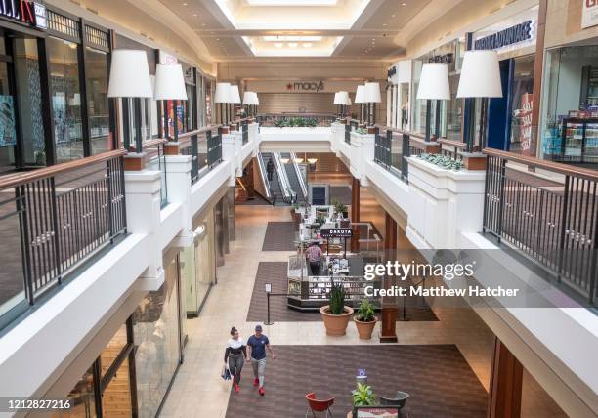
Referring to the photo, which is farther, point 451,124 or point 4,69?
point 451,124

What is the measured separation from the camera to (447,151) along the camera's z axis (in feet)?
25.7

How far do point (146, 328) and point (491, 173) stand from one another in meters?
6.02

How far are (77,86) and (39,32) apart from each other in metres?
2.20

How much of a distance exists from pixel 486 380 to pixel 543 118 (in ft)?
16.9

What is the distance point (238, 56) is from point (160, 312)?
75.6 feet

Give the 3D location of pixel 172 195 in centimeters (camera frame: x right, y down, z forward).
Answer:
(-164, -17, 749)

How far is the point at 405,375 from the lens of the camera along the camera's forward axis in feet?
36.0

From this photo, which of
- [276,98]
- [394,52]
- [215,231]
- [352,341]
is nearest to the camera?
[352,341]

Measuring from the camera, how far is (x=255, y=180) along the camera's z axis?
33.4m

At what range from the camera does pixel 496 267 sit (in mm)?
5055

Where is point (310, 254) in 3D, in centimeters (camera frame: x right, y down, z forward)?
(32, 130, 1650)

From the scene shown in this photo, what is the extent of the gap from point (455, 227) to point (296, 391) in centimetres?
571

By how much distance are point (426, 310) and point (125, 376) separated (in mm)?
8901

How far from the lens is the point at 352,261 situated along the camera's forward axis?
15477mm

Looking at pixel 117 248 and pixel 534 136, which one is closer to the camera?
pixel 117 248

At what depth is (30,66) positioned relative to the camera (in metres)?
10.6

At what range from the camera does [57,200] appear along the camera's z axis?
13.9 feet

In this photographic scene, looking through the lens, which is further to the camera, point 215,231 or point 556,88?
point 215,231

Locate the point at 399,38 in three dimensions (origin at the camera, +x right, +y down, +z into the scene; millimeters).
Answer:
(4221, -7187, 24281)

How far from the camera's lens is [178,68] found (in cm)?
772

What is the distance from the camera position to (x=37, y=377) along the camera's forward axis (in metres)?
3.25

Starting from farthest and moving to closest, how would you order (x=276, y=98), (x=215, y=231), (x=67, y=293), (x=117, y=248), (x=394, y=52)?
(x=276, y=98) → (x=394, y=52) → (x=215, y=231) → (x=117, y=248) → (x=67, y=293)
